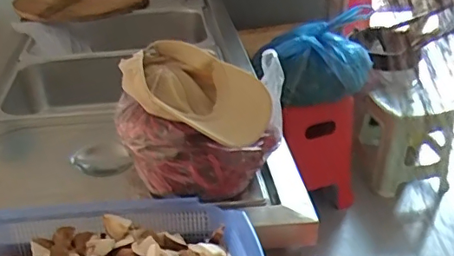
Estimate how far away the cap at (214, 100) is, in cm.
81.9
